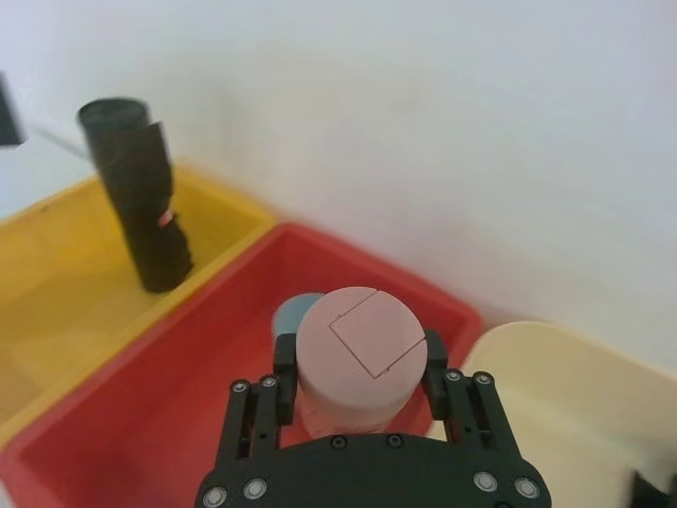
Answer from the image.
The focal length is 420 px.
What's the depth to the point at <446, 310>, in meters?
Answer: 0.300
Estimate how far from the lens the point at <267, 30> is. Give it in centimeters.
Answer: 28.3
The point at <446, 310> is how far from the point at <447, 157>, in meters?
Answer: 0.109
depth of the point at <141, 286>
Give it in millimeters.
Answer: 378
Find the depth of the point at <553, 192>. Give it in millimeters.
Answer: 241
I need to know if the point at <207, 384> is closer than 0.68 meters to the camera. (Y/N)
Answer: Y
